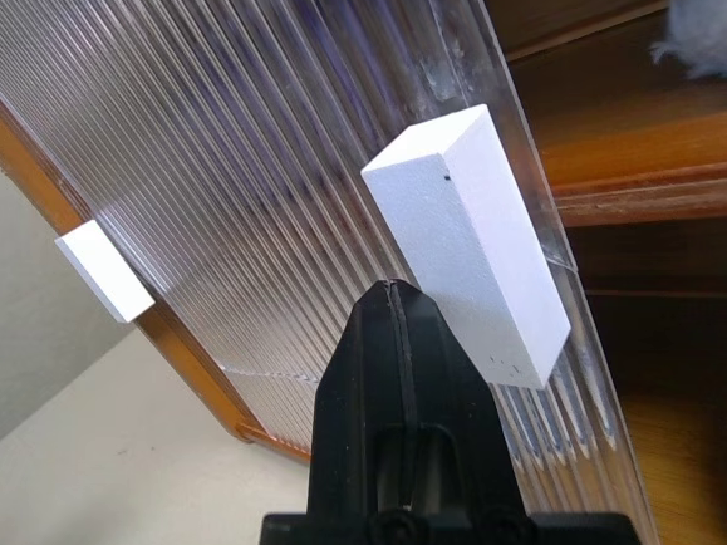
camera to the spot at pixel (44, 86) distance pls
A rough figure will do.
0.19 m from the camera.

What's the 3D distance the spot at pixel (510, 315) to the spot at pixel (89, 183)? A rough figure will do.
approx 0.20 m

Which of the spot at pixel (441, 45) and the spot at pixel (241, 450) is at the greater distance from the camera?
The spot at pixel (241, 450) is more distant.

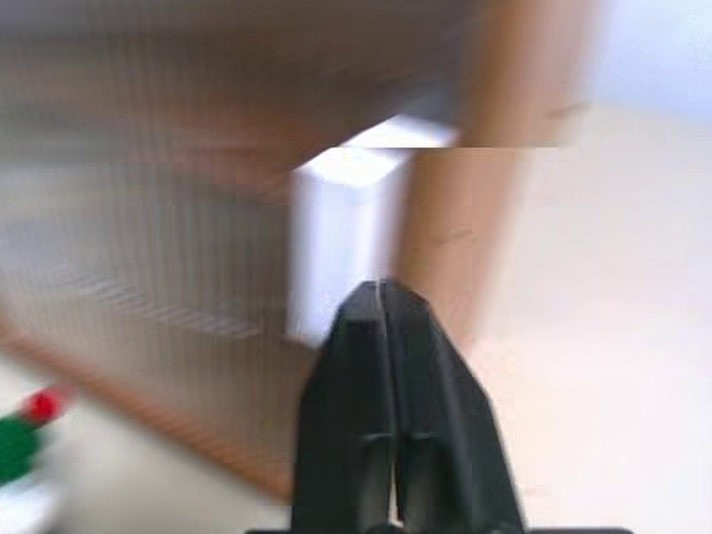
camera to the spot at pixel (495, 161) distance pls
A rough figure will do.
0.13 m from the camera.

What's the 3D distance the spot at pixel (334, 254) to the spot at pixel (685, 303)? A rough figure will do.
approx 0.34 m

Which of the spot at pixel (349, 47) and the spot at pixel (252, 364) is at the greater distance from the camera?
The spot at pixel (252, 364) is more distant.

